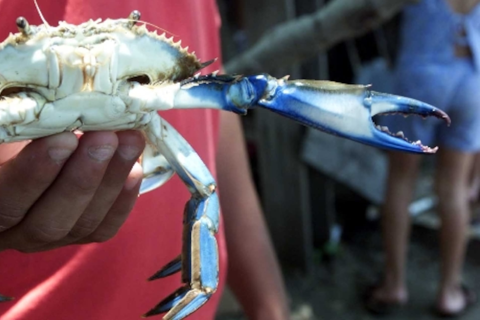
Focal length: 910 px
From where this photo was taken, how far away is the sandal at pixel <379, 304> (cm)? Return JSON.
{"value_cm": 285.8}
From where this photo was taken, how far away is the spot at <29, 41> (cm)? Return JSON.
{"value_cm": 104.0}
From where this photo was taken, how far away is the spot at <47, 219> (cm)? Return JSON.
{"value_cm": 109.0}
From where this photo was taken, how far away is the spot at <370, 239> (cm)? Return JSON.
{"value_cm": 342.8}
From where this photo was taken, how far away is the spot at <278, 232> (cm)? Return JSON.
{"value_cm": 320.3}
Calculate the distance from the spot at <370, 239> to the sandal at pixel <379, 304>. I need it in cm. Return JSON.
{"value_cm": 59.9}
